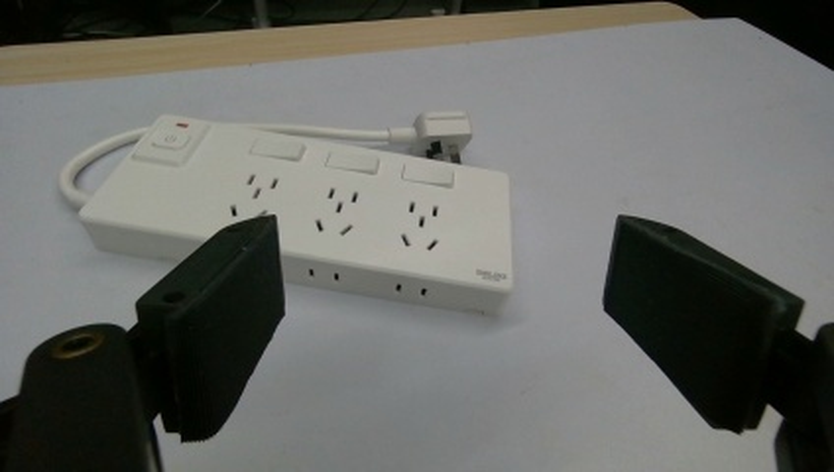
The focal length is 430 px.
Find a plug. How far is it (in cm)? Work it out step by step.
Location: (441, 126)
Edge pixels: (417, 133), (470, 137)
Size in the image = sqrt((470 - 417)**2 + (137 - 133)**2) = 53 px
Real size ~ 3.4 cm
Distance = focal length * real size / size in the image = 430 * 3.4 / 53 = 27.6 cm
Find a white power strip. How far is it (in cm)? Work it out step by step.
Location: (394, 219)
Edge pixels: (109, 177), (510, 246)
Size in the image = sqrt((510 - 109)**2 + (246 - 177)**2) = 407 px
Real size ~ 21.3 cm
Distance = focal length * real size / size in the image = 430 * 21.3 / 407 = 22.5 cm
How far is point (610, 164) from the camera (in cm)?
31.4
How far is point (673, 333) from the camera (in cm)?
8.5
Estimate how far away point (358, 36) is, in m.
0.434
